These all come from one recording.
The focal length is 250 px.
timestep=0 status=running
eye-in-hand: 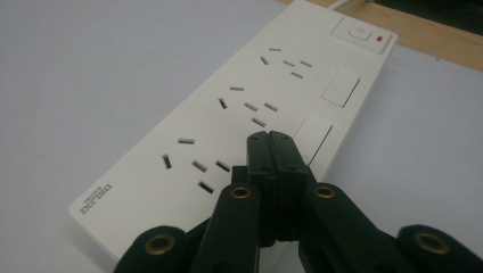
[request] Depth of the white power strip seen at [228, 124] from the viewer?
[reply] approximately 13.1 centimetres
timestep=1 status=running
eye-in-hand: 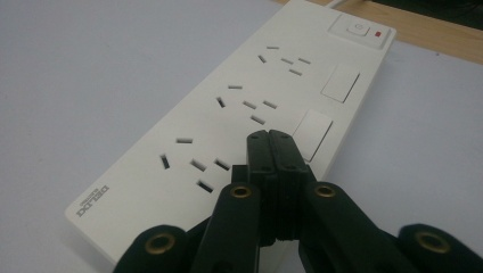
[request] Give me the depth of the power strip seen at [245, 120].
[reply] approximately 13.0 centimetres
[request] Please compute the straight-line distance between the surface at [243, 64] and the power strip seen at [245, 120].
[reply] approximately 4.5 centimetres
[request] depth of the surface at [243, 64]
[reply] approximately 15.6 centimetres
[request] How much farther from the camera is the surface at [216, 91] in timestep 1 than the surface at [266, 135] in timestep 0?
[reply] 4.5 centimetres
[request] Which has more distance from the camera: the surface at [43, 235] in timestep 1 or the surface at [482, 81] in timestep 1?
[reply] the surface at [482, 81] in timestep 1
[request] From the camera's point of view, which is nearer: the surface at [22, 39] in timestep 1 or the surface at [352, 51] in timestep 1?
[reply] the surface at [352, 51] in timestep 1
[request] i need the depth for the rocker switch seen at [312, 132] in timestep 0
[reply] approximately 12.8 centimetres
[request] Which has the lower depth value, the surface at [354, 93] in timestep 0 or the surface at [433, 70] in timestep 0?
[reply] the surface at [354, 93] in timestep 0
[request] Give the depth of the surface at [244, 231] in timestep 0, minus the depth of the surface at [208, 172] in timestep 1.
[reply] -5.6 centimetres
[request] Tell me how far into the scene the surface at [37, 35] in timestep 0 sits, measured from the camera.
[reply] approximately 20.8 centimetres
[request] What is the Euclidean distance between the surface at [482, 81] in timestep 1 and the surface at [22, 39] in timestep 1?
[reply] approximately 37.0 centimetres
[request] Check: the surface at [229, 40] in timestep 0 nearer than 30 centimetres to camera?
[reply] yep
